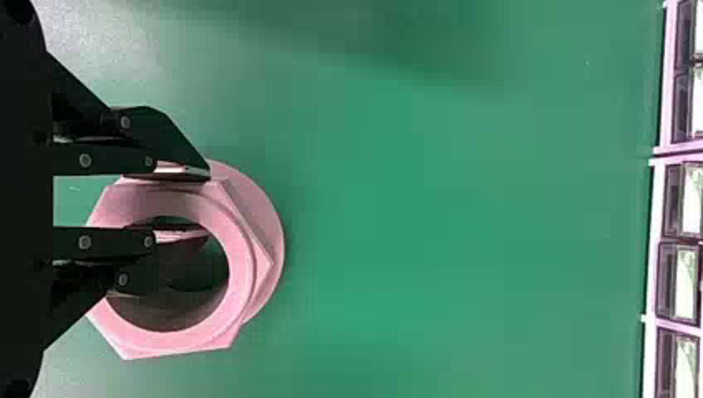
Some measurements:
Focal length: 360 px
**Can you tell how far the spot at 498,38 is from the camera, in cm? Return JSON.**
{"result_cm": 30.0}

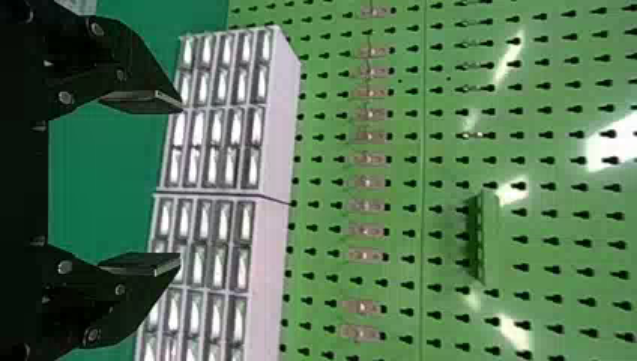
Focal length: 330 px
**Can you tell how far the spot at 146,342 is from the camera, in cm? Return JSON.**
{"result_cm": 57.2}

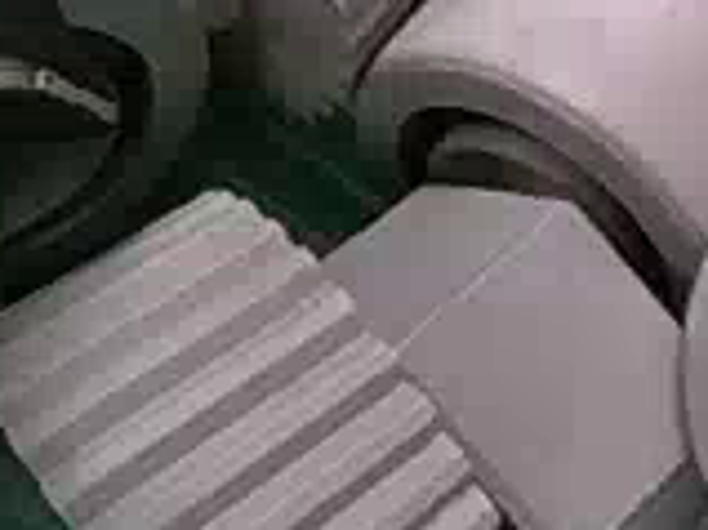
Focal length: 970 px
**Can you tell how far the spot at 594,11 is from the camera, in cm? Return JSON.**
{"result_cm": 17.6}

